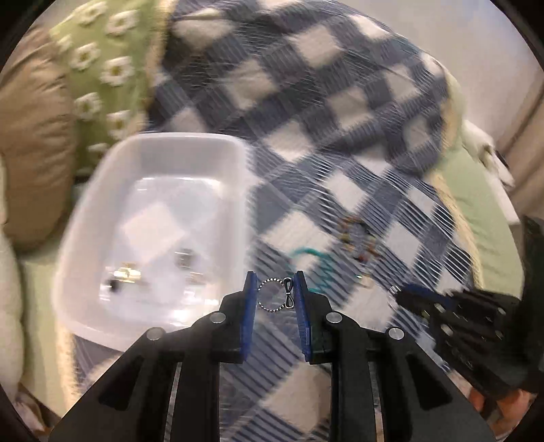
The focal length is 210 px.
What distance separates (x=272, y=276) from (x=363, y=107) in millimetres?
374

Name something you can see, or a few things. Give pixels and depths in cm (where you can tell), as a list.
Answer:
- bow (276,293): 24.5 cm
- white tray (218,145): 28.3 cm
- green quilt (490,238)

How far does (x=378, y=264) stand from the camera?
297mm

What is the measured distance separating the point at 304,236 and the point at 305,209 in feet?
0.160

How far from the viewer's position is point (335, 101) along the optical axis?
34.4 centimetres

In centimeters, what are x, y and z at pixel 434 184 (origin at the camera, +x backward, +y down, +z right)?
(-42.0, -10.8, 42.7)

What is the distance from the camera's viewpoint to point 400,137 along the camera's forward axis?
397mm

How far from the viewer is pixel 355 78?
0.309 m

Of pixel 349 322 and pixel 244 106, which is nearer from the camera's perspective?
pixel 349 322

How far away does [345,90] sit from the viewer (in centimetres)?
32.8

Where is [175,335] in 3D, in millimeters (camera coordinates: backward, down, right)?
(-68, 43, -38)

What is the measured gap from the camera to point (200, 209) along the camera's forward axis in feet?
0.942

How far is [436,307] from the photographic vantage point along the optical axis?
0.119 m

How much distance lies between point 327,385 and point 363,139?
17.82 inches

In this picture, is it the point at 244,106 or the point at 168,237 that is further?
the point at 244,106

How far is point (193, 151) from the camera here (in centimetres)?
28.7

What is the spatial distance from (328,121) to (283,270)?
1.003 ft

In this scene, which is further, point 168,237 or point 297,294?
point 168,237
